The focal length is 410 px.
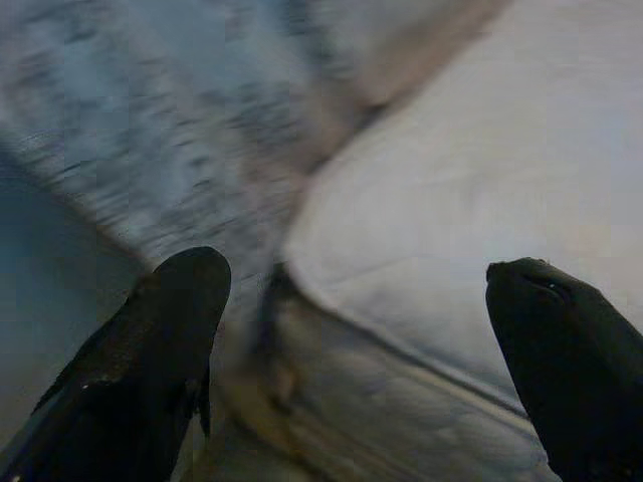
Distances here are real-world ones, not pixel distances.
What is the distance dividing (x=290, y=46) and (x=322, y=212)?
179 mm

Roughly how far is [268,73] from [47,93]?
210 mm

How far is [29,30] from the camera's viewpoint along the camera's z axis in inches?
10.10

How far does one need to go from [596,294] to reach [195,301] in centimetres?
7.5

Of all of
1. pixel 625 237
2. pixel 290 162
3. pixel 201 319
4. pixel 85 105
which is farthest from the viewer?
pixel 290 162

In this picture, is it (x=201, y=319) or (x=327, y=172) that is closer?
(x=201, y=319)

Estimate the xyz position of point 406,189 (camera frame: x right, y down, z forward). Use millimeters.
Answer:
(88, -57, 446)

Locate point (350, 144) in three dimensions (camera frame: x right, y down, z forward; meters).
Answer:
(0.034, -0.130, 0.545)

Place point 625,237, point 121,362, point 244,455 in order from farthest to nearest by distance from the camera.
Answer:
point 244,455
point 625,237
point 121,362

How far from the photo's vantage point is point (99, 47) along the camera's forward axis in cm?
28.7

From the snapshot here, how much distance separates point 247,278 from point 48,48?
228 mm

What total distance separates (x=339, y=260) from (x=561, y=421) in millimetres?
330

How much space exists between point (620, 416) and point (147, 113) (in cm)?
33.7

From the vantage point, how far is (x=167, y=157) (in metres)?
0.327

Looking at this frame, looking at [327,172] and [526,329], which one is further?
[327,172]

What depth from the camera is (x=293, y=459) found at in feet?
2.700

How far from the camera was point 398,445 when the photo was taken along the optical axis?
498 millimetres

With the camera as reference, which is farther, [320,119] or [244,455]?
[244,455]

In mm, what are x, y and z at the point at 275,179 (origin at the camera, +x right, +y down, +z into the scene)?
(-53, -69, 450)

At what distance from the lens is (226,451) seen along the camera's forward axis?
2.657 ft

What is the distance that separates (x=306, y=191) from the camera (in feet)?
1.594

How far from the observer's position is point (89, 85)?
0.934 feet

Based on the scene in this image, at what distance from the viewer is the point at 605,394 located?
0.063 metres
